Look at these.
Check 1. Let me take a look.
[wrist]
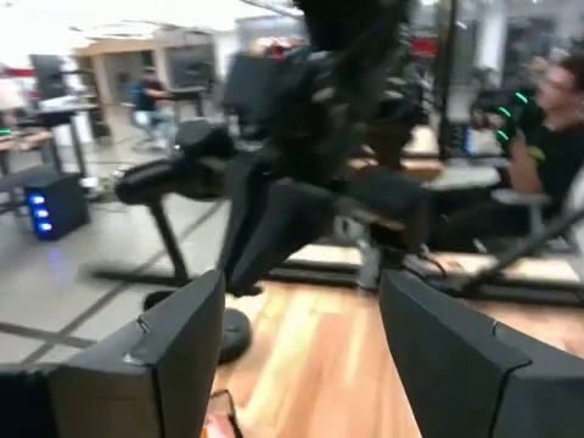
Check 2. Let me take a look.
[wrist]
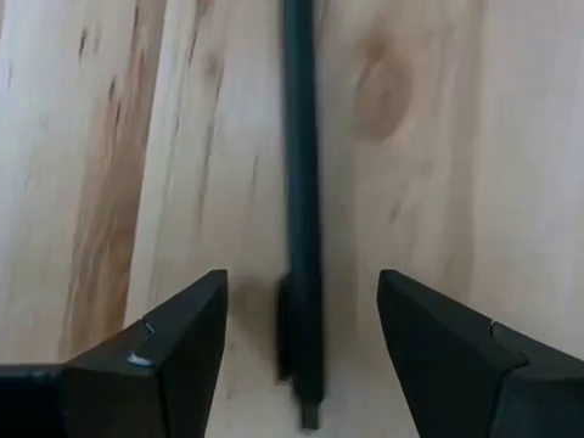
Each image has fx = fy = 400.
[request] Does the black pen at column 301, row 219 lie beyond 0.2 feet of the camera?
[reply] Yes.
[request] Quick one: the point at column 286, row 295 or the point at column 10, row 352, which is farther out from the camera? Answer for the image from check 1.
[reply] The point at column 10, row 352.
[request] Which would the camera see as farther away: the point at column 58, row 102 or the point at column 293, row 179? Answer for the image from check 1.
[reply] The point at column 58, row 102.
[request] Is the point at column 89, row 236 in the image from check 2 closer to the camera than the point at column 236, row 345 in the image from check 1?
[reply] Yes.
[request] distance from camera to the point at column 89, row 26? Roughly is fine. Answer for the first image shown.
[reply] 16 feet.
